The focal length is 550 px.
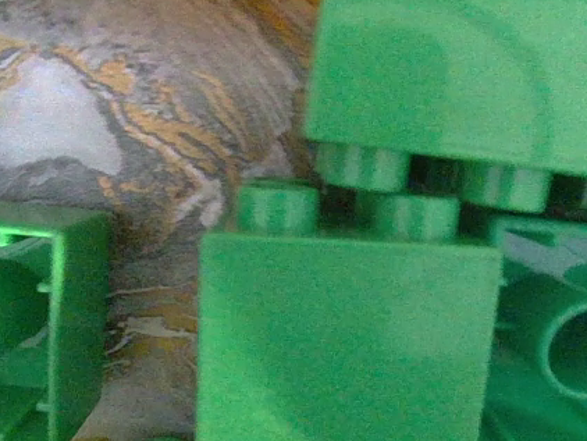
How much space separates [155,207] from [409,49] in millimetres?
49

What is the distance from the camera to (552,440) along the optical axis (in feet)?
0.24

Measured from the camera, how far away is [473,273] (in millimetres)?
58

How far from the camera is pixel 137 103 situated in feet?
0.28

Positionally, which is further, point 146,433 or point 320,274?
point 146,433

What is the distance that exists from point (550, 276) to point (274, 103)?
0.159 ft

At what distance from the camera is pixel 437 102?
0.06 m

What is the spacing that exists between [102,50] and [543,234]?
68 millimetres

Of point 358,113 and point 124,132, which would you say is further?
point 124,132

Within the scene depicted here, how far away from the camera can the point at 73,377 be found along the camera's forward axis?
0.07 m

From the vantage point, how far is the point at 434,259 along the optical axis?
58mm

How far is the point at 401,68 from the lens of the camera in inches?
2.14

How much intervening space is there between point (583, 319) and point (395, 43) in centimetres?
4.8

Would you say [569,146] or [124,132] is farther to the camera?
[124,132]

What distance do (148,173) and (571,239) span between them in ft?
0.22

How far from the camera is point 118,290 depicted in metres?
0.09

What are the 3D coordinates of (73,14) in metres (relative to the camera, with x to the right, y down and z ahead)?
(-0.034, -0.032, 0.083)

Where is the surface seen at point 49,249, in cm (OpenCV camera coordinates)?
(-3.9, 0.5, 8.4)

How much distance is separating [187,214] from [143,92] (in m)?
0.02

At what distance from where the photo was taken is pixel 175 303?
0.09m

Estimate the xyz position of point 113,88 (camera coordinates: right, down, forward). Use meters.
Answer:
(-0.028, -0.021, 0.085)
